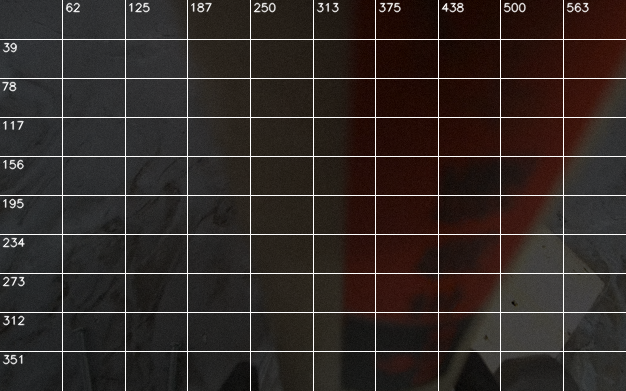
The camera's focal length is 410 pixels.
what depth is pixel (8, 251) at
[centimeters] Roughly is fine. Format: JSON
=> {"answer_cm": 24}
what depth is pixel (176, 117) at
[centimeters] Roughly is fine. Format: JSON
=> {"answer_cm": 26}
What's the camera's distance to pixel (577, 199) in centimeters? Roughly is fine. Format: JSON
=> {"answer_cm": 24}
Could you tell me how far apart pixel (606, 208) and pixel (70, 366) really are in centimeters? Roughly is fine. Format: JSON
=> {"answer_cm": 30}
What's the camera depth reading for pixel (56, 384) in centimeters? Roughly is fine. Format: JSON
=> {"answer_cm": 23}
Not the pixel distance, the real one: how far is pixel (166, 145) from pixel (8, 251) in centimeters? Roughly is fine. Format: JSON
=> {"answer_cm": 10}
